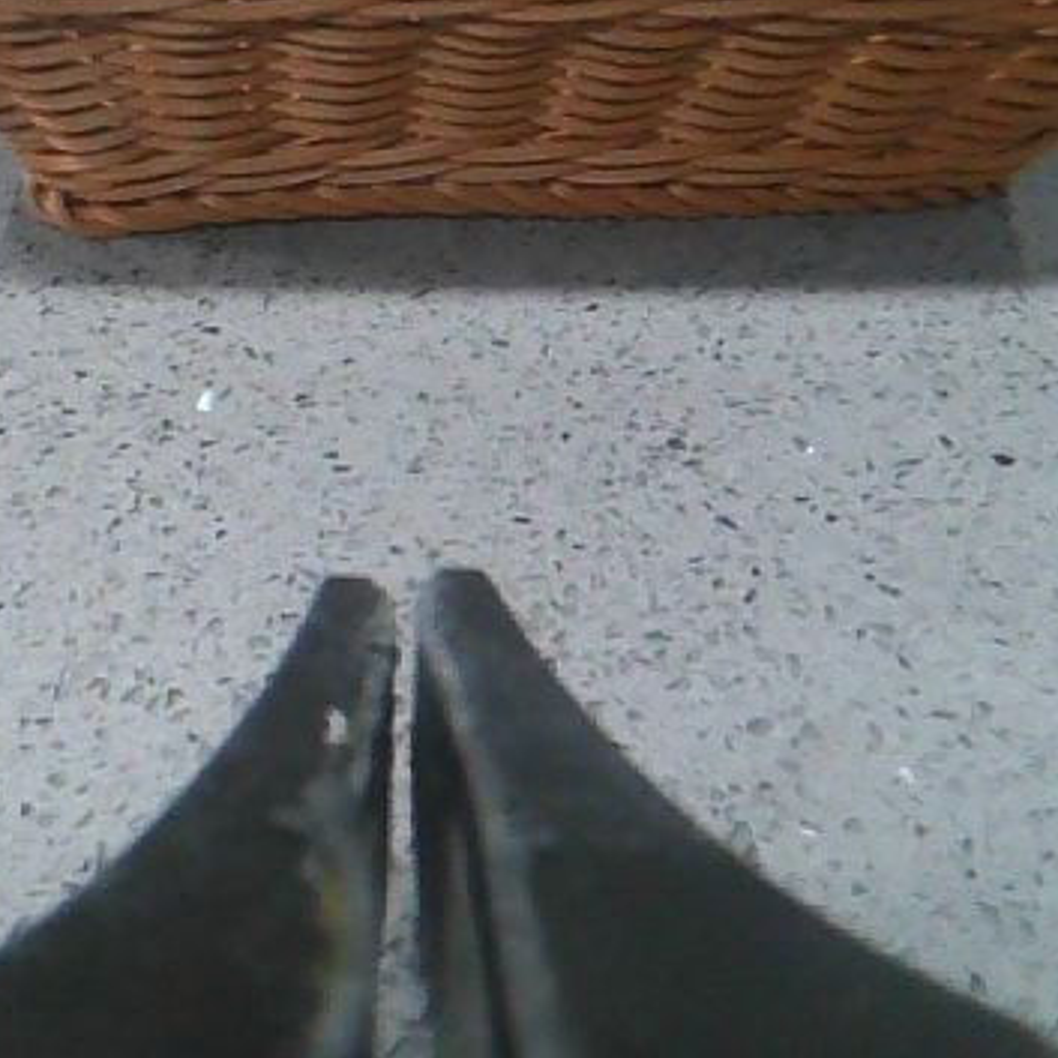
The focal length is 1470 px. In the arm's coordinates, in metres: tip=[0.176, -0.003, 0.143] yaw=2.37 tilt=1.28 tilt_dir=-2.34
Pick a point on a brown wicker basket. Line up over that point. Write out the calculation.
Brown wicker basket: at (546, 31)
Spot straight below the gripper: (373, 1021)
Gap right in the picture: about 0.022 m
Gap up in the picture: about 0.125 m
Picture right, in the arm's axes = (cos(yaw), sin(yaw)) = (cos(2.37), sin(2.37)) = (-0.717, 0.697)
Picture up, in the arm's axes = (-sin(yaw), cos(yaw)) = (-0.697, -0.717)
Move = gap right * picture right + gap up * picture up = 0.022 * (-0.717, 0.697) + 0.125 * (-0.697, -0.717) = (-0.103, -0.074) m
New position = tip + move = (0.176, -0.003) + (-0.103, -0.074) = (0.073, -0.077) m
Length of the move = sqrt((-0.103)^2 + (-0.074)^2) = 0.127 m
Lined up to begin with (within 0.02 m)? 0.127 >= 0.02, so no
